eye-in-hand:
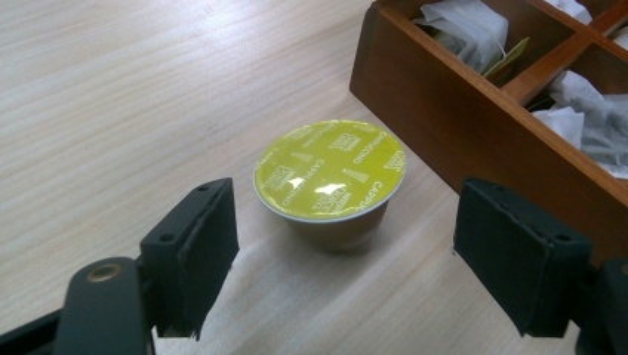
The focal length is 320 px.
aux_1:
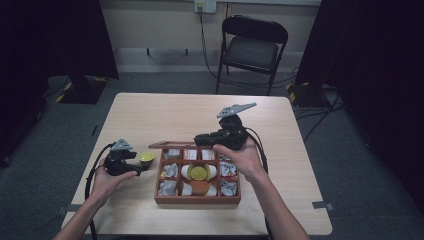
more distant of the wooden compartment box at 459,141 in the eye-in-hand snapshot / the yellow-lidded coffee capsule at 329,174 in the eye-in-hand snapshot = the wooden compartment box
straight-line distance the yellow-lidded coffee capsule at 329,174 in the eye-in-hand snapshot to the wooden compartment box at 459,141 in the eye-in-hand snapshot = 2.5 in
